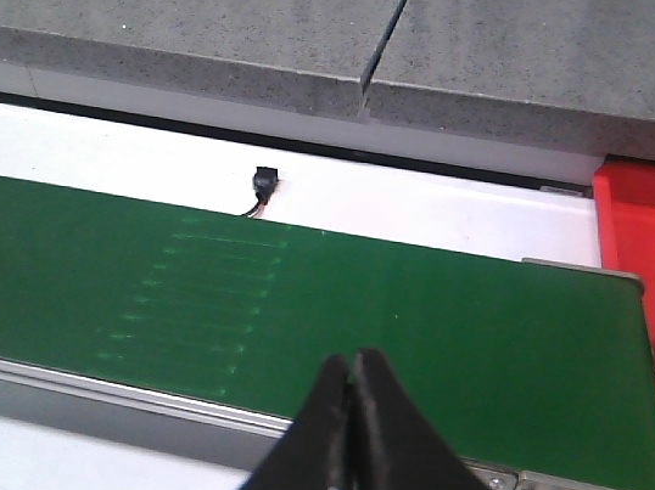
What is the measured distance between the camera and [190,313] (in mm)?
371

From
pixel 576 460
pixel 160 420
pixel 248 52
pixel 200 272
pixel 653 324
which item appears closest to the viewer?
pixel 576 460

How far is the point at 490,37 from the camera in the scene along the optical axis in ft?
1.923

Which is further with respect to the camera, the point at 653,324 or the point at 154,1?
the point at 154,1

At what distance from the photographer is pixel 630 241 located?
513 millimetres

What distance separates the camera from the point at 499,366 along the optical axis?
34.3cm

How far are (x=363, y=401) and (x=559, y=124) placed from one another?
0.472 m

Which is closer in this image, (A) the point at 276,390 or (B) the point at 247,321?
(A) the point at 276,390

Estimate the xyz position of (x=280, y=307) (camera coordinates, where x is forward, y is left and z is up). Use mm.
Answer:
(375, 29, -39)

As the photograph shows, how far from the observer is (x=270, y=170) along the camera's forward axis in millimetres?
568

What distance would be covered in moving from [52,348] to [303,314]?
0.476 ft

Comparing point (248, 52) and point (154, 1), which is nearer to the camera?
point (248, 52)

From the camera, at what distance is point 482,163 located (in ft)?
1.878

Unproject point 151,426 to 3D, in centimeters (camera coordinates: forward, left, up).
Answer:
(35.9, 10.3, -10.6)

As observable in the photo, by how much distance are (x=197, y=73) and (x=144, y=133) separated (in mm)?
105

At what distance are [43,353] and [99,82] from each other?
361 mm

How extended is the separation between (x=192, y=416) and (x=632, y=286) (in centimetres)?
28.6

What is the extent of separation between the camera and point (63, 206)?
443mm

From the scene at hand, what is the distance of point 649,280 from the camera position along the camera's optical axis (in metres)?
0.483

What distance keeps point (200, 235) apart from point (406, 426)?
0.351 meters

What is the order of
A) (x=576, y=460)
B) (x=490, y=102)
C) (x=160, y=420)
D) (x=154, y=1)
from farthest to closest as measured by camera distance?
(x=154, y=1) → (x=490, y=102) → (x=160, y=420) → (x=576, y=460)

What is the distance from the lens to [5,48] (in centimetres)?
61.4

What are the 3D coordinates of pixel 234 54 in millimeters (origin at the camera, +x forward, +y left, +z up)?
(557, 86, 177)
